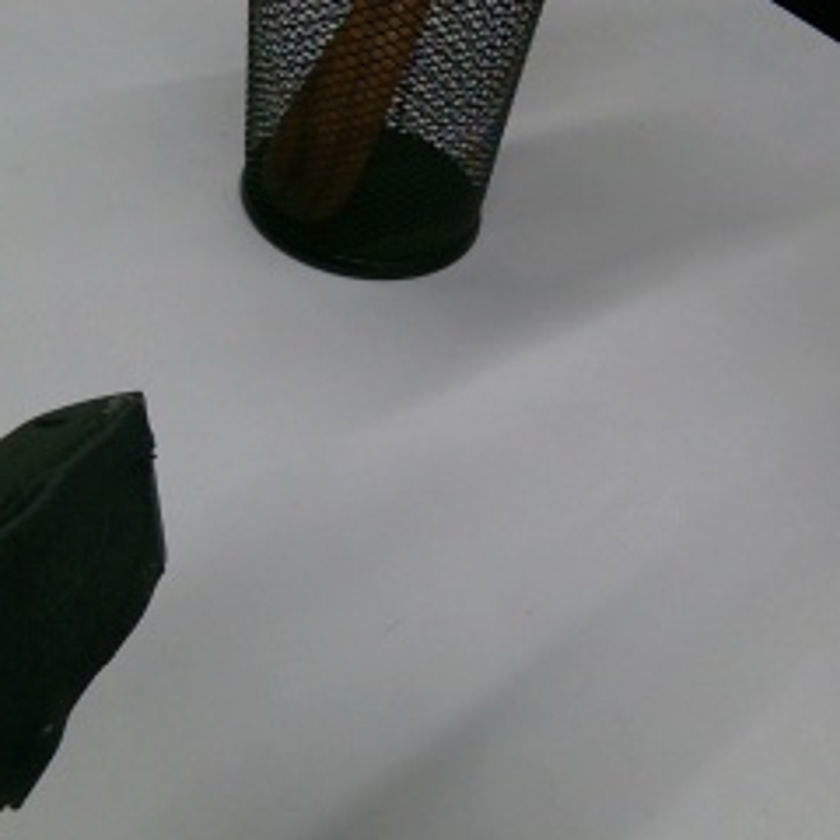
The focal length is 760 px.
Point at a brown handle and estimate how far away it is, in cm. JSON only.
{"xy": [341, 92], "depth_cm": 19.9}
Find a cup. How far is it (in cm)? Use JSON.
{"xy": [376, 194], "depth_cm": 22.4}
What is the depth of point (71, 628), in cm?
7.3
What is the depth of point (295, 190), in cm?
22.8
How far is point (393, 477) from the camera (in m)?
0.198
